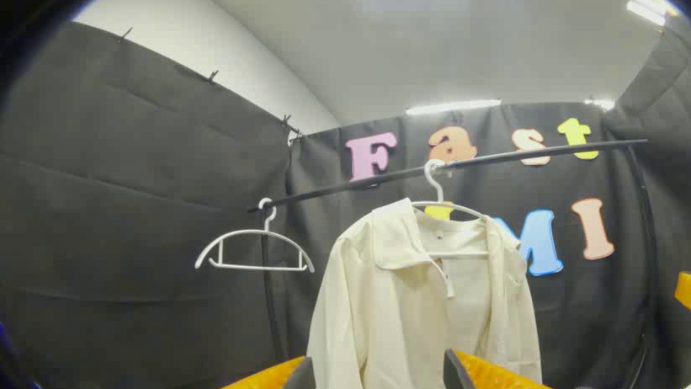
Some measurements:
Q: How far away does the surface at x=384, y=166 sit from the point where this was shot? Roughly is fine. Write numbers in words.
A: one hundred forty centimetres
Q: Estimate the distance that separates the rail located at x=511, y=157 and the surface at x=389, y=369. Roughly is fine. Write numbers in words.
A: forty-nine centimetres
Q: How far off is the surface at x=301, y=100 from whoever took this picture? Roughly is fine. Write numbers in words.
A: two hundred forty centimetres
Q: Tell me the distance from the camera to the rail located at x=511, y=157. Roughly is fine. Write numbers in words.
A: forty-six centimetres
